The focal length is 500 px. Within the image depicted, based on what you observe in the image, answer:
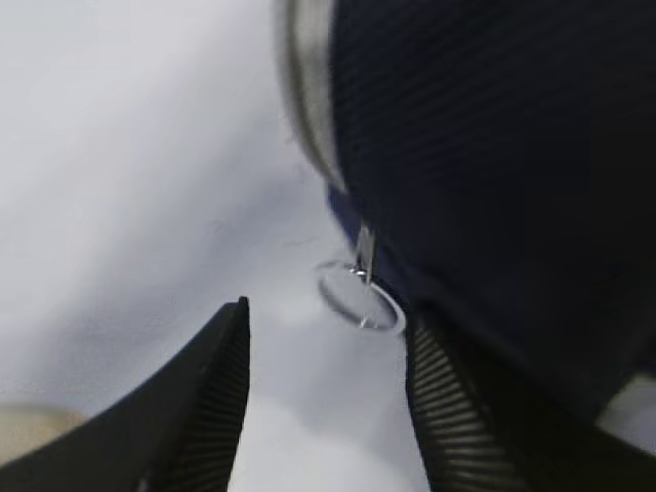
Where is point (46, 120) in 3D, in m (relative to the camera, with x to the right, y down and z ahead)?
(-0.166, -0.063, 0.297)

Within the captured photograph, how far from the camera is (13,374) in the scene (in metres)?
0.22

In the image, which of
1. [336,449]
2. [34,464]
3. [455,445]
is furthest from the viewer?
[336,449]

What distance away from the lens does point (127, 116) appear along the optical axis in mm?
288

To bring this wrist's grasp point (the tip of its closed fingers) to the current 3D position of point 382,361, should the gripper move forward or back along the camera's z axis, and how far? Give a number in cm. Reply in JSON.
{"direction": "forward", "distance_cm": 7.1}

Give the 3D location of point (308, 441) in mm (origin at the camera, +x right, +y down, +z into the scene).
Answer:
(-8, 77, 182)

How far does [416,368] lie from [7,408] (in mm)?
187

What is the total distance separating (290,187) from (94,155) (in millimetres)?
116

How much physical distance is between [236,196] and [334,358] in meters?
0.10

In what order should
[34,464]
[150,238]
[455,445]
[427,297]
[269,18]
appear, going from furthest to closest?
[269,18]
[150,238]
[427,297]
[455,445]
[34,464]

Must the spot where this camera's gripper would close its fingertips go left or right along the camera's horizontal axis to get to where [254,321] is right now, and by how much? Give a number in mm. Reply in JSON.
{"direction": "left", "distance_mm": 30}

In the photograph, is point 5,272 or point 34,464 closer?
point 34,464

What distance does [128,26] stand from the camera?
1.085 ft

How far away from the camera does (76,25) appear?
0.34 metres

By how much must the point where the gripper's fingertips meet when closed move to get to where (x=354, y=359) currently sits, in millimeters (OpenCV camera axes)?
(10, 26, 74)

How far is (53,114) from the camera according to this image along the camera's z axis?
29.9cm

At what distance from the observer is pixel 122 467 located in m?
0.06

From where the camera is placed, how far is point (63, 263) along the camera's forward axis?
0.795 feet

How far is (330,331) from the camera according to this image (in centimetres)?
20.2

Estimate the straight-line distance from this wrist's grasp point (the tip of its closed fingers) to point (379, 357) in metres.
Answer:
0.08

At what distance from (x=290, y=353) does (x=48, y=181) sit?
170 mm

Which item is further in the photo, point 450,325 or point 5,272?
point 5,272

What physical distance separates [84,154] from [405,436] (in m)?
0.22

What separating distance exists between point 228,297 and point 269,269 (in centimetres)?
2.1

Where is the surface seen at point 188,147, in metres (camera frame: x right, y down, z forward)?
(-0.075, -0.043, 0.268)

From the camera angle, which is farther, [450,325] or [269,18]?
[269,18]

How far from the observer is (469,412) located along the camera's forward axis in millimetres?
75
